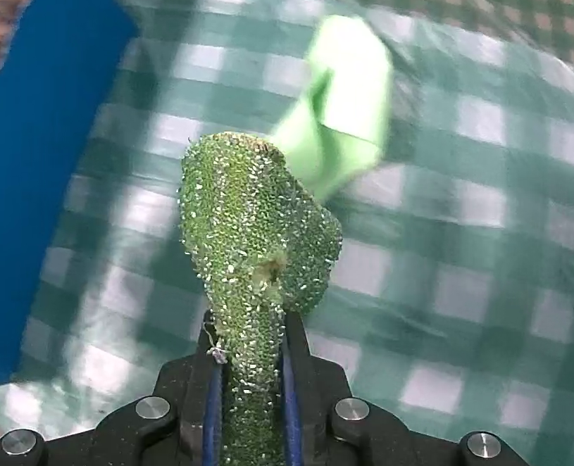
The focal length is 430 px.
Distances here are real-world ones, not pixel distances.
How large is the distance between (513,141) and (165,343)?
0.881 feet

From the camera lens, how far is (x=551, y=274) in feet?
0.811

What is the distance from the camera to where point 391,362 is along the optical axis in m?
0.254

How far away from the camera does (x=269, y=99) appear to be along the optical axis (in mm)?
287

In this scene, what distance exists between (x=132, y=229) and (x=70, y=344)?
98 millimetres

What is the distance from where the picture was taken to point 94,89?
0.287 meters

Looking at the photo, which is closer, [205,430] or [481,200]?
[205,430]

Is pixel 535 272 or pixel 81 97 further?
pixel 81 97

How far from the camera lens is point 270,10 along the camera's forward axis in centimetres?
29.6

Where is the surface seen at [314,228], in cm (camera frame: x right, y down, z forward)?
(0.8, -0.1, 12.2)

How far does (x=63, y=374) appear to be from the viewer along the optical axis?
277 mm

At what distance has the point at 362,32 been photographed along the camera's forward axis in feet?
0.799

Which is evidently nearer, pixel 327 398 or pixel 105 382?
pixel 327 398

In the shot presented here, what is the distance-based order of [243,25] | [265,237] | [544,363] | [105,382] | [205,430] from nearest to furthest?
[205,430] < [265,237] < [544,363] < [105,382] < [243,25]

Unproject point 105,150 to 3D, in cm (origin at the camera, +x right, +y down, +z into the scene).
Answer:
(-13.3, -6.0, 29.7)

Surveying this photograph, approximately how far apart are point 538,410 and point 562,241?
0.368 feet

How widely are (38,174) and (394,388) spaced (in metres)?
0.270

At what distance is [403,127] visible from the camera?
272 mm

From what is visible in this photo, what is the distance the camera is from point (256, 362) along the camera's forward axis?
0.332 feet

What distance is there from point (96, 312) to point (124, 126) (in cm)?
13.7

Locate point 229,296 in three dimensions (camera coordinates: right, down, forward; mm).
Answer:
(-14, 15, 104)

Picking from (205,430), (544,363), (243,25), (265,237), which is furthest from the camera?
(243,25)

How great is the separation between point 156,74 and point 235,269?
0.817ft
